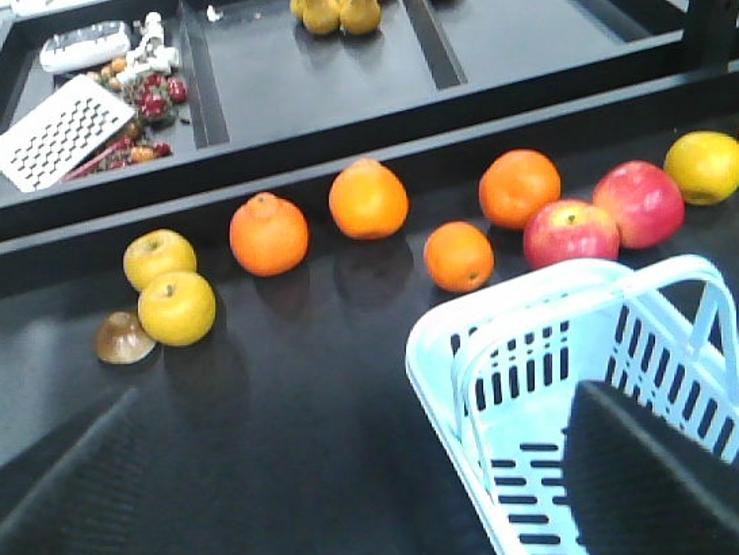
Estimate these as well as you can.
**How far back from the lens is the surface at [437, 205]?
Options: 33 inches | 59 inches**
33 inches

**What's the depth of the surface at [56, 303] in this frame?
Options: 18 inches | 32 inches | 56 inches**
32 inches

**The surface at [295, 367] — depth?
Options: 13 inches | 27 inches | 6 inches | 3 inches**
27 inches

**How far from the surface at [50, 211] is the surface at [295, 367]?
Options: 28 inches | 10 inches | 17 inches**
17 inches

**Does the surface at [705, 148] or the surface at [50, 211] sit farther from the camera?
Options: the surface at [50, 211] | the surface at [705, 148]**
the surface at [50, 211]

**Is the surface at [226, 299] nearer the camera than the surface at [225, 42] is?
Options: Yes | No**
Yes

